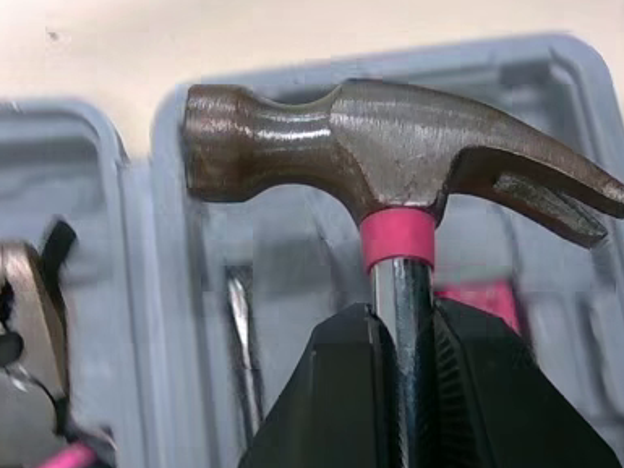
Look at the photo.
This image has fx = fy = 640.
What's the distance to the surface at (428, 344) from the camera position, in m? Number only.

0.091

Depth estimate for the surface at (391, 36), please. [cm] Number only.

19.7

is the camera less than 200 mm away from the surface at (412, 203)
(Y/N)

Y

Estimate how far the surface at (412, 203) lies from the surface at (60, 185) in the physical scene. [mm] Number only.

121

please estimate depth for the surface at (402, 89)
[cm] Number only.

10.7

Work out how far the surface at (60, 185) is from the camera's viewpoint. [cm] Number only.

18.6

